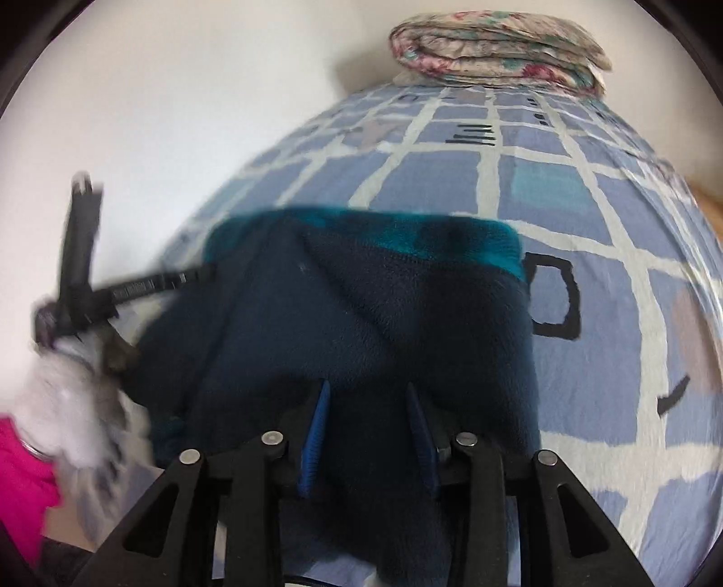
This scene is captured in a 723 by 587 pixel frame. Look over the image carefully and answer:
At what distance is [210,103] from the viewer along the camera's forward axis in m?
0.461

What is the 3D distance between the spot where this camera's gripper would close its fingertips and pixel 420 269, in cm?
6.3

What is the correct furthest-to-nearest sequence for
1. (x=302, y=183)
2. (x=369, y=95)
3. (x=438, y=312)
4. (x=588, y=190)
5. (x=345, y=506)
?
1. (x=369, y=95)
2. (x=302, y=183)
3. (x=588, y=190)
4. (x=438, y=312)
5. (x=345, y=506)

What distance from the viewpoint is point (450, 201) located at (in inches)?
10.84

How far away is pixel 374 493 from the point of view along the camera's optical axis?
0.282ft

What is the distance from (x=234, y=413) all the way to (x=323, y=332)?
61 mm

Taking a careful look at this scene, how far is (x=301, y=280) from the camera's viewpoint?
0.149 metres

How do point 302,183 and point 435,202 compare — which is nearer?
point 435,202

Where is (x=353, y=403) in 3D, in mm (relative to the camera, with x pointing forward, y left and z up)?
(110, 4, -38)

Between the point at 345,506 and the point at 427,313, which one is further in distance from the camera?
the point at 427,313

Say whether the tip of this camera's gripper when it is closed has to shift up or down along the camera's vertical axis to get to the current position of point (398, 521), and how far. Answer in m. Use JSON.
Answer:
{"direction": "down", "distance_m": 0.037}

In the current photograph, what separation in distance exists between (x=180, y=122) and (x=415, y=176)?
563mm

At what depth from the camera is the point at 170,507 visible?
0.143 ft

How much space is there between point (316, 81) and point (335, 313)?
1.047 metres

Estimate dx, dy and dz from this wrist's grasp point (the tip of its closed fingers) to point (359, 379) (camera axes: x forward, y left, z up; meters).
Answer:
(-0.014, 0.003, 0.008)

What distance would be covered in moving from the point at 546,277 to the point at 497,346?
0.449ft

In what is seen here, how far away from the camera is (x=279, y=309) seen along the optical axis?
143mm

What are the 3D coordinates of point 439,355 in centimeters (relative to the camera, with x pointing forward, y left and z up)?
(11.0, -3.1, -1.8)

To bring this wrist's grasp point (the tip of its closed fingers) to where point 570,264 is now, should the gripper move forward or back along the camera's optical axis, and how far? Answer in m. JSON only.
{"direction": "forward", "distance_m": 0.060}

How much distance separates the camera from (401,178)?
328mm

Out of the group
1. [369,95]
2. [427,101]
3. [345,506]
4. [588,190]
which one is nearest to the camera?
[345,506]

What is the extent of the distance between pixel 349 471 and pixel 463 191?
298 millimetres

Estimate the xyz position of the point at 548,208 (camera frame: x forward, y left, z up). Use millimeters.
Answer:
(231, -195, 110)

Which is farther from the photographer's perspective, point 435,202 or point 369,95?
point 369,95

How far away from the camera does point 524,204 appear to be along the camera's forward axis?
0.244 metres

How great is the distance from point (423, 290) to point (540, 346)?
107 millimetres

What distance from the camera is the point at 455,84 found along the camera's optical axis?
625 mm
